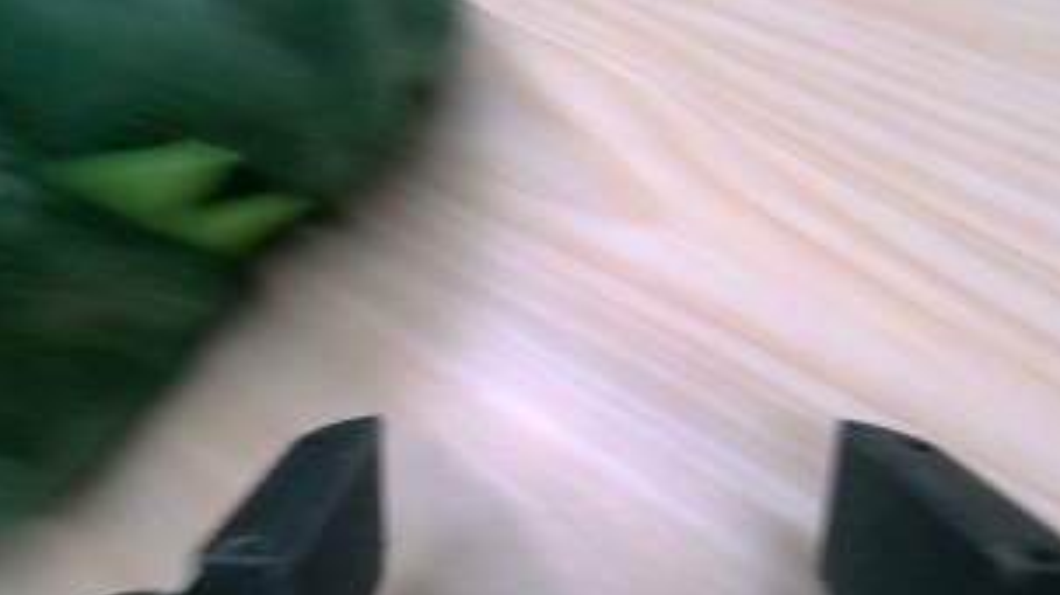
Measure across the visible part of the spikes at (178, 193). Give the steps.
Physical size ≈ 1.5 cm
Edge pixels: (165, 233), (196, 140)
Size in the image = √((196 − 165)² + (233 − 140)²) = 98 px
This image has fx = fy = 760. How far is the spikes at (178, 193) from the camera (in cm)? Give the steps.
Depth = focal length × physical size ÷ size in the image = 760 × 1.5 ÷ 98 = 11.6 cm
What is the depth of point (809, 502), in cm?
11.6
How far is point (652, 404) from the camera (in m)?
0.126
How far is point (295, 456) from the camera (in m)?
0.084
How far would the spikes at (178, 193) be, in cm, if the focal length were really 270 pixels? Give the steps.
Depth = focal length × physical size ÷ size in the image = 270 × 1.5 ÷ 98 = 4.1 cm
